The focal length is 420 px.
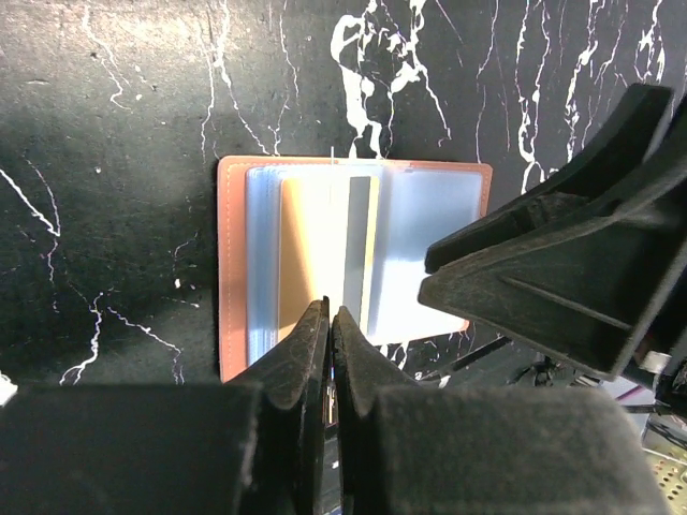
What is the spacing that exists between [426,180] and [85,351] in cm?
17.4

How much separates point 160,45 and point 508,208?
0.515 ft

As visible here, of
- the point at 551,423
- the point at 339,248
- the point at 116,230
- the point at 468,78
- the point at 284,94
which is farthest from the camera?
the point at 468,78

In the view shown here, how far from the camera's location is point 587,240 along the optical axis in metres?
0.15

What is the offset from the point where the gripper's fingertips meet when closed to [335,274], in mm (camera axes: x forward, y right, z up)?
(54, 2, 12)

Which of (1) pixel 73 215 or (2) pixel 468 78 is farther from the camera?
(2) pixel 468 78

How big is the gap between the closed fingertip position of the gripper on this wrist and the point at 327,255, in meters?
0.05

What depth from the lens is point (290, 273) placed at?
0.622 feet

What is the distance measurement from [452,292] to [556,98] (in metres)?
0.19

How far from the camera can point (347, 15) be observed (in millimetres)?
181

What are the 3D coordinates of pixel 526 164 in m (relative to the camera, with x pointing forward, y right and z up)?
(0.281, 0.128, 0.064)

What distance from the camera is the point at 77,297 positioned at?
0.506ft

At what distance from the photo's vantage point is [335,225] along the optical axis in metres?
0.20

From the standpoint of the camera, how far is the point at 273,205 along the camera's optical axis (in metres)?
0.18

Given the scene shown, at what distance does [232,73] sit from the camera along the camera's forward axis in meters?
0.16

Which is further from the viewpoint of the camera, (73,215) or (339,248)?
(339,248)

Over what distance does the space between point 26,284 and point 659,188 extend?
210 millimetres

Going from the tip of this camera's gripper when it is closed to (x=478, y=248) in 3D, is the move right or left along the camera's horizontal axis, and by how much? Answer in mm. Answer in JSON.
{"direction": "right", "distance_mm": 71}

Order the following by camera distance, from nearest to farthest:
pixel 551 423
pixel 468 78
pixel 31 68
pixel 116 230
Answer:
pixel 551 423, pixel 31 68, pixel 116 230, pixel 468 78

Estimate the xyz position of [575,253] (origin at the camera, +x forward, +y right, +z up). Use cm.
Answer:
(15.3, 8.8, 0.2)

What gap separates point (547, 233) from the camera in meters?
0.15

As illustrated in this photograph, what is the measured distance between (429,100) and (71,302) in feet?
0.62

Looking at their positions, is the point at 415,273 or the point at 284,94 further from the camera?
the point at 415,273

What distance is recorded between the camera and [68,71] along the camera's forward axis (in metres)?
0.13

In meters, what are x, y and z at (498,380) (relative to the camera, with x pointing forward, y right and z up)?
(0.346, 0.134, -0.099)

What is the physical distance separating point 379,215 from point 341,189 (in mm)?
27

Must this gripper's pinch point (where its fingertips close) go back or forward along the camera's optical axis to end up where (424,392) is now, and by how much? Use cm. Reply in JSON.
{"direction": "back", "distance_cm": 11.5}
